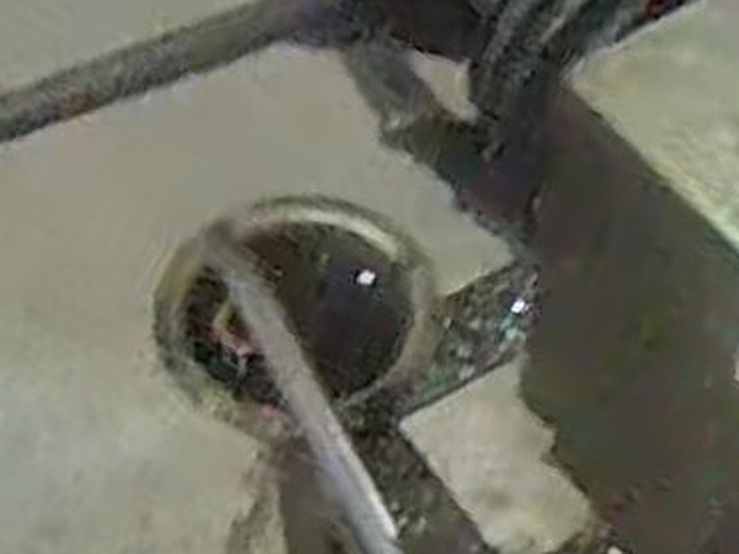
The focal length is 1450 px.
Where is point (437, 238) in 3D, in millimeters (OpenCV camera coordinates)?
(80, -45, 1730)

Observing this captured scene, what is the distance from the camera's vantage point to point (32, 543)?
151.5cm

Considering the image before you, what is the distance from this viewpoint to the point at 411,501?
2.313 feet

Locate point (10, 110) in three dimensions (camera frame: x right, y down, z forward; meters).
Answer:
(-0.131, -0.060, 0.538)

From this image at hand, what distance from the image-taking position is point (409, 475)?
2.320 feet

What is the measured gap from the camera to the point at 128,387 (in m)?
1.601

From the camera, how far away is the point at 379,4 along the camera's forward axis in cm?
57.5

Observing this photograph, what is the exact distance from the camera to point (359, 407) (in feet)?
2.232

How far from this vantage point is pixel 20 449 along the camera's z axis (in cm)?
160.5

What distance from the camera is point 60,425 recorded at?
1607 millimetres

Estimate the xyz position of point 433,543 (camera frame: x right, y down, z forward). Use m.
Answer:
(0.031, 0.130, 0.703)

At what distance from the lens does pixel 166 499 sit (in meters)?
1.533
